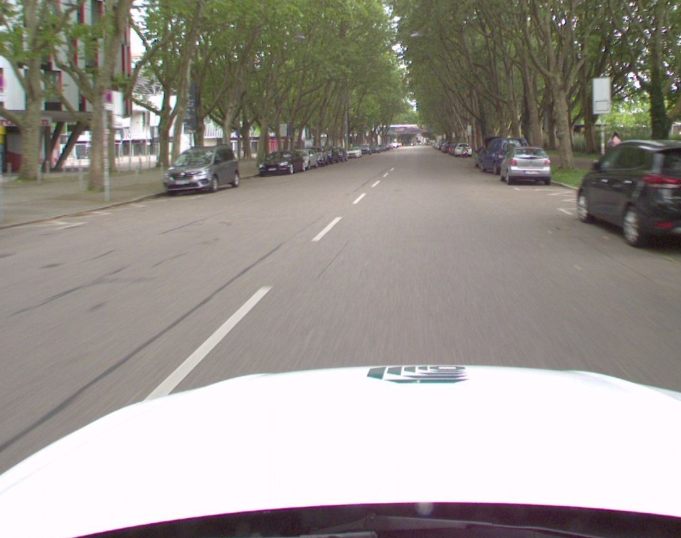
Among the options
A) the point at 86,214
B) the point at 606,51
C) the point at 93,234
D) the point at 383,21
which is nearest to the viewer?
the point at 93,234

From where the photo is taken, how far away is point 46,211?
18220 mm

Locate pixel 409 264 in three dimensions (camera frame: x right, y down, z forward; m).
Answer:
(0.90, -0.07, 7.69)

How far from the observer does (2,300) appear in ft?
22.8

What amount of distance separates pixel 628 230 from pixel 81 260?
8055mm

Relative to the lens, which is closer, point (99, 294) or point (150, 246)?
point (99, 294)

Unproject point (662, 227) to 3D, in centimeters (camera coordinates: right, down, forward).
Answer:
(452, -54, 802)

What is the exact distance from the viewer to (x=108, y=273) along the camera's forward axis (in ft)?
26.6

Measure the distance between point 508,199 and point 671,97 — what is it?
27425 millimetres

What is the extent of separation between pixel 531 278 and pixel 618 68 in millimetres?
50955

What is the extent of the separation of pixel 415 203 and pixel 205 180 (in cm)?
1000

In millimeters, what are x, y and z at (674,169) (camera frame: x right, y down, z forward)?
(4741, -1333, 7948)

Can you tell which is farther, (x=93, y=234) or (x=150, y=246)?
(x=93, y=234)

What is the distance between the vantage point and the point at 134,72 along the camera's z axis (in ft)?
117

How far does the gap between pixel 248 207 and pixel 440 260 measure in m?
9.42

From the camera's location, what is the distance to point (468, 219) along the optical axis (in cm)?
1183

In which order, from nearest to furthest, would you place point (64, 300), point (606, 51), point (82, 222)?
point (64, 300) < point (82, 222) < point (606, 51)

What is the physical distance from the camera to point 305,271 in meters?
7.38

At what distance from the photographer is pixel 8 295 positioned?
285 inches

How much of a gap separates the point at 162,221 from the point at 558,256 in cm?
920

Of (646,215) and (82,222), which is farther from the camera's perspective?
(82,222)

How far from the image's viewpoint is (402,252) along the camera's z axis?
27.5ft

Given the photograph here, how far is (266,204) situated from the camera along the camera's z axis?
1689 centimetres
